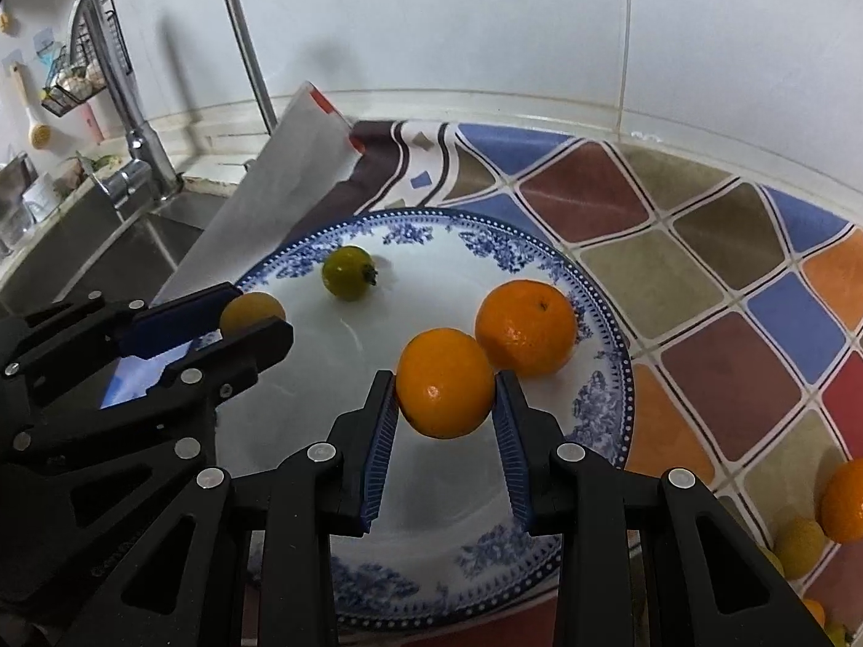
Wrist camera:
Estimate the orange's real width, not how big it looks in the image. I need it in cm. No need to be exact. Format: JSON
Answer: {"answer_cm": 3}
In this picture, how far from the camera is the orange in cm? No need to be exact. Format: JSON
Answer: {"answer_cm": 10}
